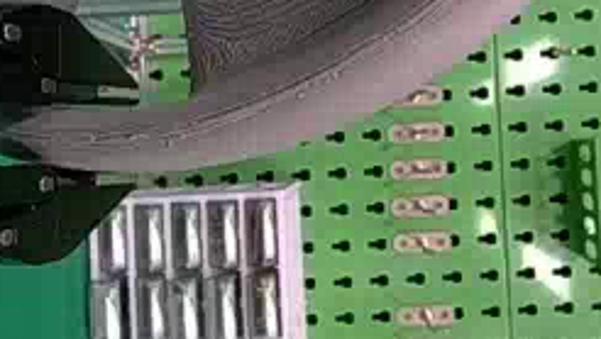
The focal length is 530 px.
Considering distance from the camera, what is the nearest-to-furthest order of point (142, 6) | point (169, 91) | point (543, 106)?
1. point (142, 6)
2. point (543, 106)
3. point (169, 91)

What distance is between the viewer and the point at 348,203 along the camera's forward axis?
28.45 inches

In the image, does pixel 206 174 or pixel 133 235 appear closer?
pixel 133 235

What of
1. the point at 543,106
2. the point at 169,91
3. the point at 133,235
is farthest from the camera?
the point at 169,91

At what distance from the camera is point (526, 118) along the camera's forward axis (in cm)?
68.8

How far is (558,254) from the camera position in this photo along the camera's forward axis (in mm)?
692

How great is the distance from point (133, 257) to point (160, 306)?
2.39 inches

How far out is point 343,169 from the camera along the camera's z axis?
73.4 cm

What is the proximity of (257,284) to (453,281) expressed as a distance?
0.938 ft

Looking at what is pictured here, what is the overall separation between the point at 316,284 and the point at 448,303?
0.593 ft

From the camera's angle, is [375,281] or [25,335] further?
[375,281]

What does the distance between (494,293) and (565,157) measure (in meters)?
0.209

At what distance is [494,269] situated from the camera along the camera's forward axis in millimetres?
705

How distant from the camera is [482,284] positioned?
704 millimetres

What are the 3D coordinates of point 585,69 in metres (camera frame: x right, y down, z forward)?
(0.386, -0.135, 0.676)

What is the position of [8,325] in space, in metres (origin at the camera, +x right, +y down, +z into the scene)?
(-0.252, 0.135, 0.488)

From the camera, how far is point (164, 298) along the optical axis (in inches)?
23.50

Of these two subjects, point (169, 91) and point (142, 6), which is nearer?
point (142, 6)

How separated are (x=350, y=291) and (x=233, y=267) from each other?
0.684 ft

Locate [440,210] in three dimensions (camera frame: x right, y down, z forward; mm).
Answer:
(191, 56, 707)

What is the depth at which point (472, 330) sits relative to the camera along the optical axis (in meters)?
0.708

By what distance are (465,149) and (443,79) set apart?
101 millimetres

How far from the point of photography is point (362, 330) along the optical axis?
726mm
